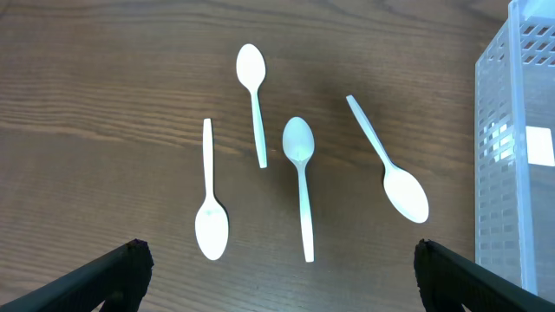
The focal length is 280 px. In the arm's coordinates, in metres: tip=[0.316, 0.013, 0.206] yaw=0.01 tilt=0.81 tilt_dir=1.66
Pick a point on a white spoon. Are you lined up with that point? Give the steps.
White spoon: pixel (211, 221)
Where the gripper would land, going straight down: (294, 258)
Error right in the image: about -0.094 m
Error up in the image: about 0.039 m
Image right, in the arm's axes = (cos(yaw), sin(yaw)) = (cos(0.01), sin(0.01)) = (1.000, 0.010)
Image up, in the arm's axes = (-sin(yaw), cos(yaw)) = (-0.010, 1.000)
Move = error right * image right + error up * image up = -0.094 * (1.000, 0.010) + 0.039 * (-0.010, 1.000) = (-0.094, 0.038) m
Target = tip + move = (0.316, 0.013) + (-0.094, 0.038) = (0.222, 0.051) m
Length of the move = sqrt((-0.094)^2 + 0.038^2) = 0.101 m
Lined up (within 0.02 m)? 0.101 >= 0.02, so no
